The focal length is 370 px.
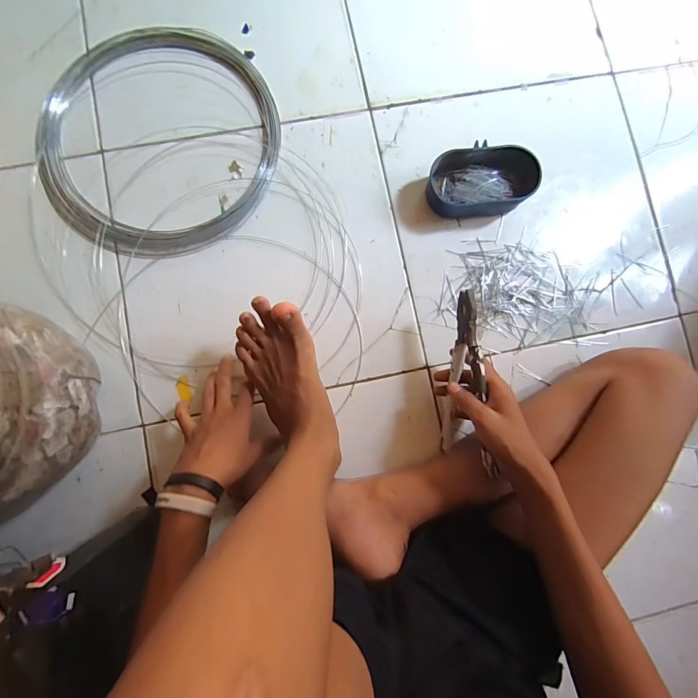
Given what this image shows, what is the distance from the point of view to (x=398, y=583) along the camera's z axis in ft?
1.303

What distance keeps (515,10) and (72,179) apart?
731mm

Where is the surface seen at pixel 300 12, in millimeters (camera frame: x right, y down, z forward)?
(-75, -523, 577)

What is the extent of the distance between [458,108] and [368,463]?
546mm

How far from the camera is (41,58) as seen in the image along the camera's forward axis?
21.64 inches

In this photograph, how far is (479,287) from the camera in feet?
1.770

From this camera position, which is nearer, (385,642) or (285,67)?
(385,642)

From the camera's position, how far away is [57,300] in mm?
508

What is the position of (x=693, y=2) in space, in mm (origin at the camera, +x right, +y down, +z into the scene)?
(575, -578, 618)

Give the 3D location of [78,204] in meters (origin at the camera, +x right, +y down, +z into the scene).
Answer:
(-0.375, -0.200, 0.514)

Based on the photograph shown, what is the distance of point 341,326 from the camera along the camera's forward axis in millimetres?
526

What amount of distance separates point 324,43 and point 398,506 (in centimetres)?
68.0

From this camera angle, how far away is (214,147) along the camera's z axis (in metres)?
0.538

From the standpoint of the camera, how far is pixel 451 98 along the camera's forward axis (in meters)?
0.570

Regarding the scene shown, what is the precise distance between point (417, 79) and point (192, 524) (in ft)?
2.197

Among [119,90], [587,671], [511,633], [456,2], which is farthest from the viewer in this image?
[456,2]

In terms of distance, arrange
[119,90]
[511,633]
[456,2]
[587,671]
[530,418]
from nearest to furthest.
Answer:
[587,671], [511,633], [530,418], [119,90], [456,2]

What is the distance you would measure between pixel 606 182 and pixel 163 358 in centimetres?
70.6

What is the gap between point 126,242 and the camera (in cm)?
51.6

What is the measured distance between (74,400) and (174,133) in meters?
0.400

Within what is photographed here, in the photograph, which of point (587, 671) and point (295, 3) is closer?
point (587, 671)

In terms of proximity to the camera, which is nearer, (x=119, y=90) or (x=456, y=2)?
(x=119, y=90)

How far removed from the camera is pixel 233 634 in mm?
140
